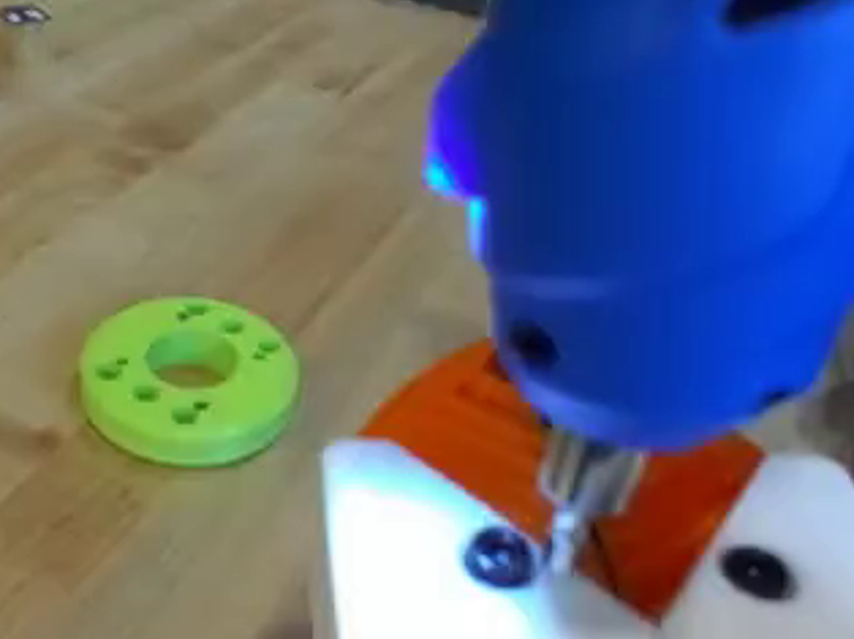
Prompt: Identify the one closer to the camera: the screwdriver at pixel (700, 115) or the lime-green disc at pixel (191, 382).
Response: the screwdriver

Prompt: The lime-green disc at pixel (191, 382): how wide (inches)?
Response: 3.4in

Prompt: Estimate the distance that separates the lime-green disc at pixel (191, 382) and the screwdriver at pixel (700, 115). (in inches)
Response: 13.5in

